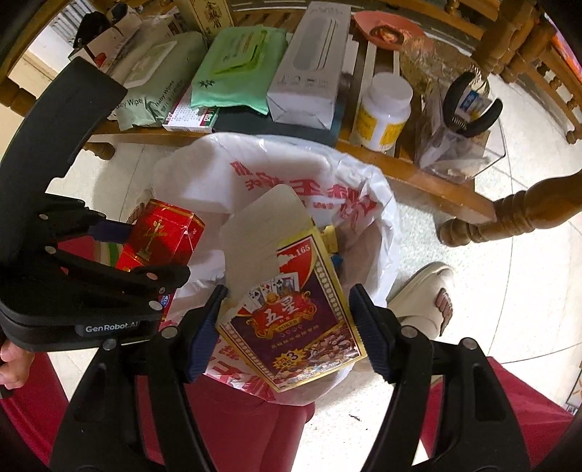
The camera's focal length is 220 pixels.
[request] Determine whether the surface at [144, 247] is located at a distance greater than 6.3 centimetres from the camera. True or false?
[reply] True.
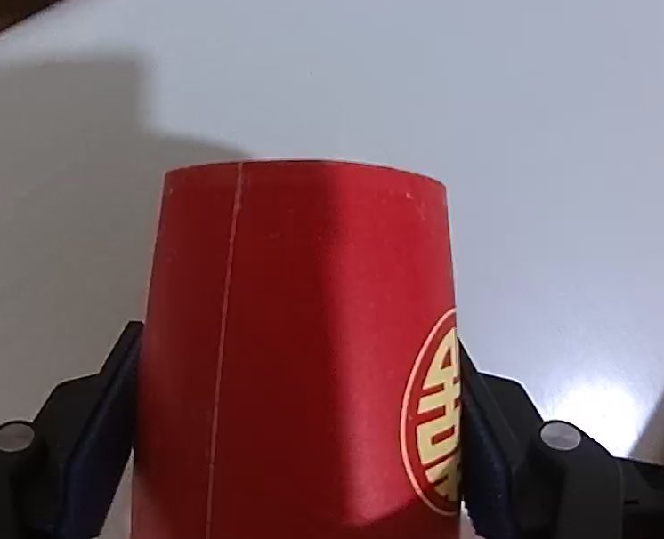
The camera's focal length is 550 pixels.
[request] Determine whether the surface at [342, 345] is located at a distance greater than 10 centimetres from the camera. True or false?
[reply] False.
